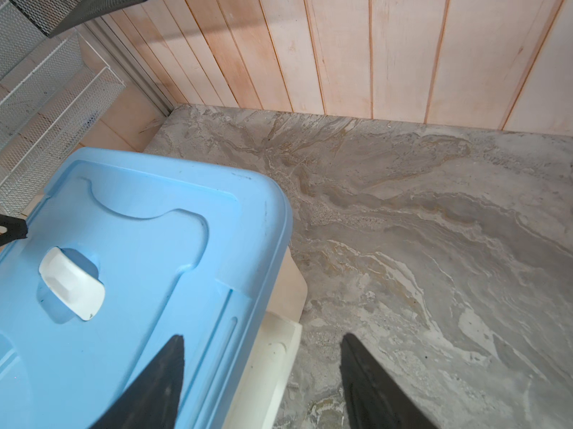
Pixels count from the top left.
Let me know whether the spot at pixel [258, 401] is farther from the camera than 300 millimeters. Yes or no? no
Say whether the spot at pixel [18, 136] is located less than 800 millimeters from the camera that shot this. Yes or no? yes
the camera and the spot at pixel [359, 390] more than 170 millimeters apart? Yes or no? no
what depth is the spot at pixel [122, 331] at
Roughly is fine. ~140 millimeters
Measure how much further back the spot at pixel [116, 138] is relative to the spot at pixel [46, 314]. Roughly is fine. ~414 millimeters
